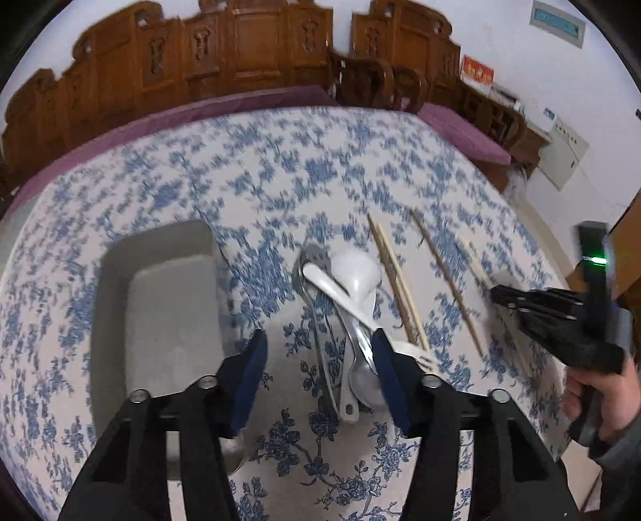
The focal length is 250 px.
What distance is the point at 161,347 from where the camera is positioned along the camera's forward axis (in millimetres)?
181

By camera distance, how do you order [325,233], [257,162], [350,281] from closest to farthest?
1. [350,281]
2. [325,233]
3. [257,162]

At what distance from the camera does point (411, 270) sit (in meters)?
0.26

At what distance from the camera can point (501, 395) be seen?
0.06 metres

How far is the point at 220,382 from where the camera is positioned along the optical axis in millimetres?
77

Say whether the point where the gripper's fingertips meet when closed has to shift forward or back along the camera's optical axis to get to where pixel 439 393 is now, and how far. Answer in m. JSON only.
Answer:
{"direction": "back", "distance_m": 0.064}

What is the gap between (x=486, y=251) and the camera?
291mm

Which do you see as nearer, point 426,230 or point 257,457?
point 257,457

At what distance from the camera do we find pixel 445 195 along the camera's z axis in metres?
0.35

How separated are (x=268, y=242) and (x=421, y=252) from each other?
0.18 metres

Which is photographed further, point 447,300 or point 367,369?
point 447,300

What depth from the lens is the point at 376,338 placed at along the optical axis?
110 mm

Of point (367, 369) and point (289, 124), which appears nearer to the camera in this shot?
point (367, 369)

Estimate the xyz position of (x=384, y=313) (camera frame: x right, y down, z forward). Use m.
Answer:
(0.061, 0.038, 0.228)

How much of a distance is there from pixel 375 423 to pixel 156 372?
0.19 meters

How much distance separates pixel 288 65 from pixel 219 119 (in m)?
0.70

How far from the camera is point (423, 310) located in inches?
9.12

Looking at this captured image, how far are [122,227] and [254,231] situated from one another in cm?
19.8

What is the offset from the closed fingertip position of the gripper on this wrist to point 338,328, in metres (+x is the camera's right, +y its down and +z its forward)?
(0.016, 0.014, 0.084)

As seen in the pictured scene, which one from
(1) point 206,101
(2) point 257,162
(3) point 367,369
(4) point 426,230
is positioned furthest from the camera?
(1) point 206,101

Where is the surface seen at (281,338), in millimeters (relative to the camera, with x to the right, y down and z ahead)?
(-34, 56, 205)

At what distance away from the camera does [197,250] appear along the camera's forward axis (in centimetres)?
22.8

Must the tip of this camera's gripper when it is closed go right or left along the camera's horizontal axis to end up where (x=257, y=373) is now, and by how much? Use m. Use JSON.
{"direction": "left", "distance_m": 0.027}

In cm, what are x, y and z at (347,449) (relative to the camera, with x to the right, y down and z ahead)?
(2.2, 13.9, 15.7)

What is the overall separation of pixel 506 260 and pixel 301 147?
0.37 m

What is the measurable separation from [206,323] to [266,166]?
24.6cm

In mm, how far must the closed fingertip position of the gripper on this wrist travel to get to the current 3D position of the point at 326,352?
79
